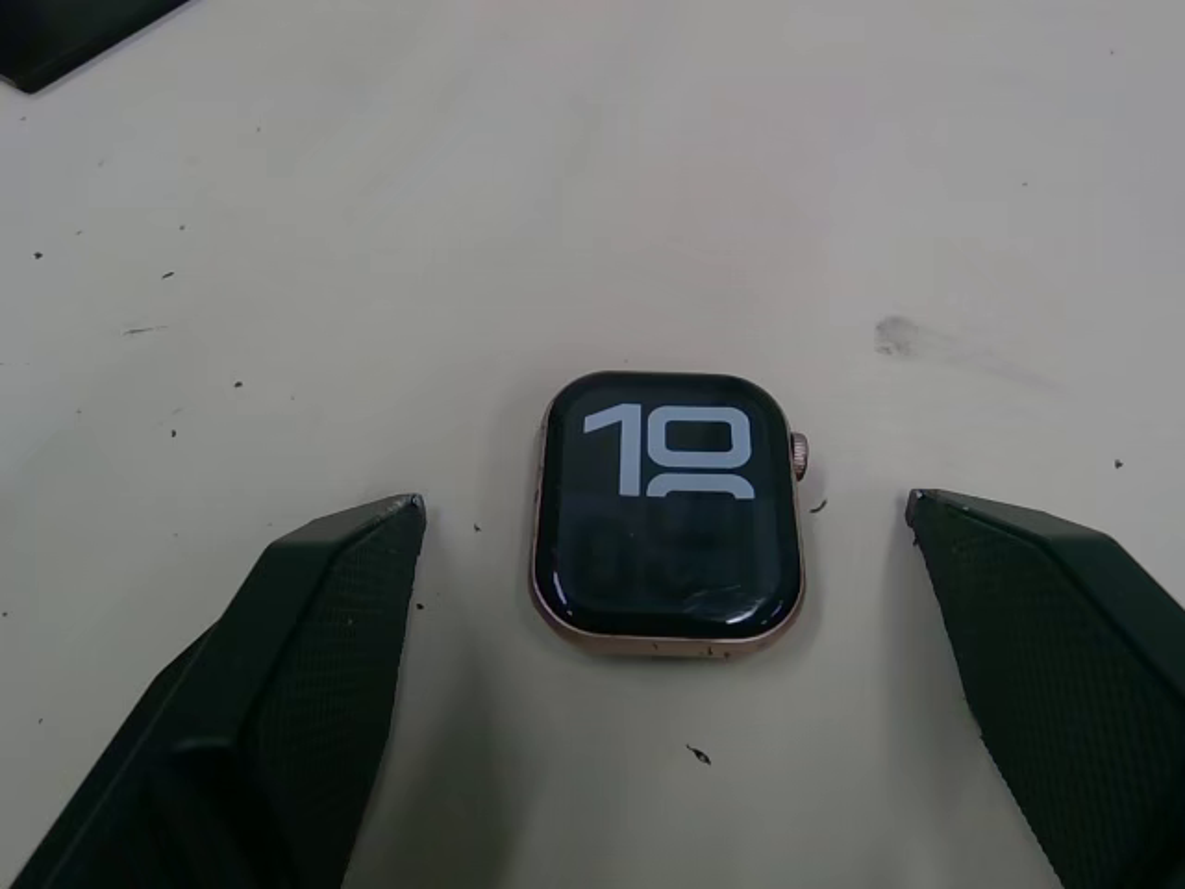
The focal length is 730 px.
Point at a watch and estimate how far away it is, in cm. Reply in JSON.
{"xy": [669, 512], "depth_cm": 9.5}
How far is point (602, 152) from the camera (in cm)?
15.1
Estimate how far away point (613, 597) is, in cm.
8.9
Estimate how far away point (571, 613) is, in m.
0.088
